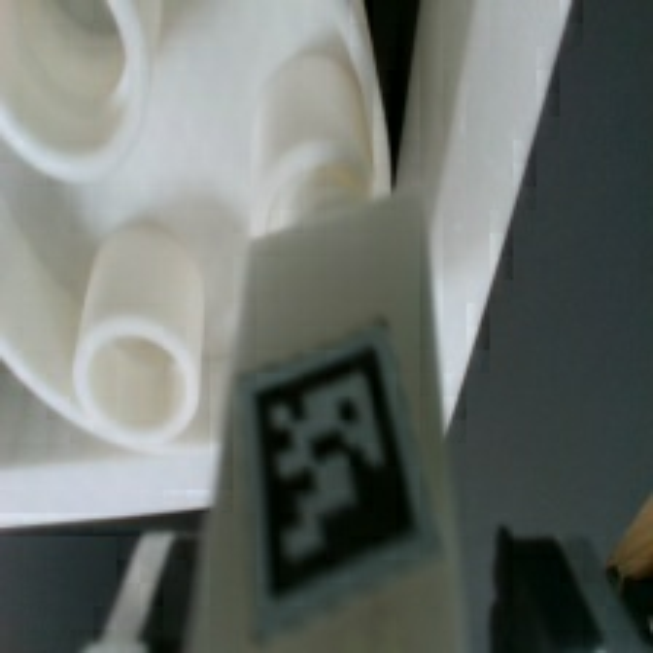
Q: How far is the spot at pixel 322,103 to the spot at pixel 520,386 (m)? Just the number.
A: 0.139
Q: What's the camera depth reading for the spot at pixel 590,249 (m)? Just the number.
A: 0.175
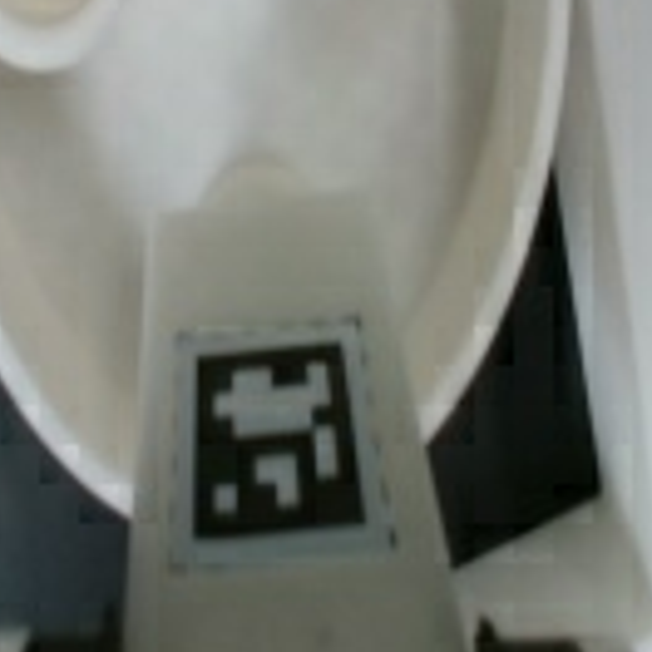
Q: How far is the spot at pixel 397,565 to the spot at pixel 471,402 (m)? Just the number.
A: 0.098
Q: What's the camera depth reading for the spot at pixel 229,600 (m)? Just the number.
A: 0.072
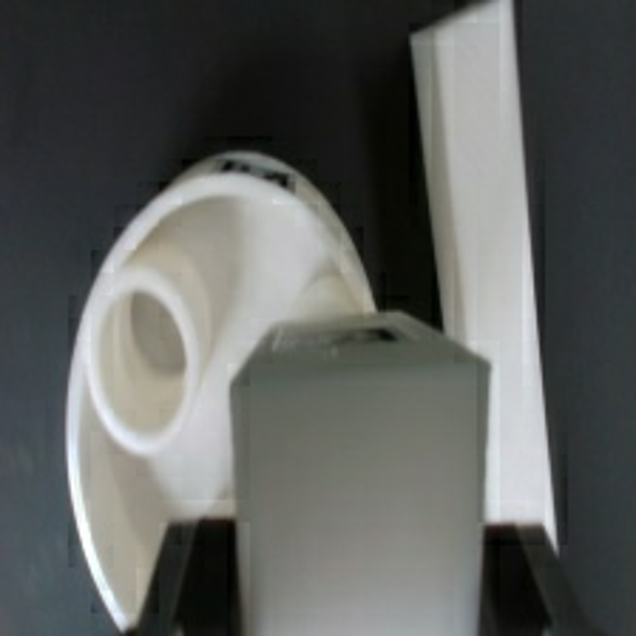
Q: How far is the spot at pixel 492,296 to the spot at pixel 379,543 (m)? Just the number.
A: 0.071
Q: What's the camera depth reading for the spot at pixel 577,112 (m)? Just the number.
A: 0.147
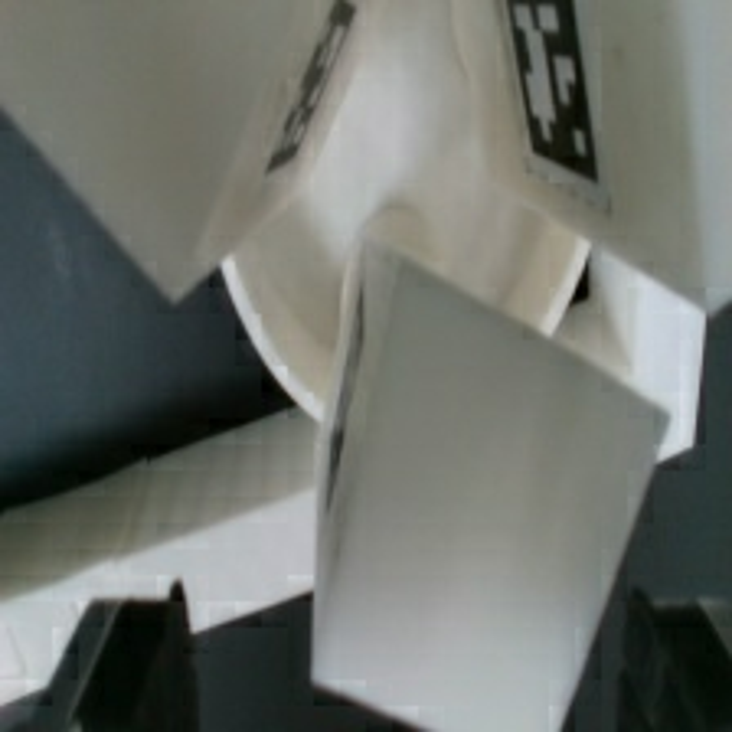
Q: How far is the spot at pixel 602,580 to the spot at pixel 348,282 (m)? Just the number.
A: 0.090
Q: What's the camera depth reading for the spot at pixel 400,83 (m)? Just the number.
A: 0.143
